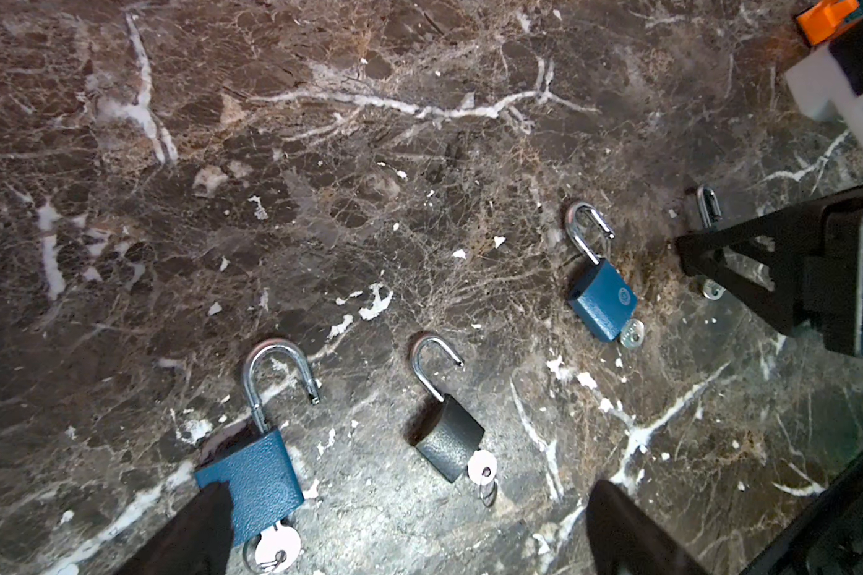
Prompt: Please say whether the blue padlock at (250,480) appears left or right of the black padlock at (450,444) in the photo.
Response: left

Prompt: Would the fingertips move past the blue padlock at (250,480) with the gripper advancing 100 mm?
Response: yes

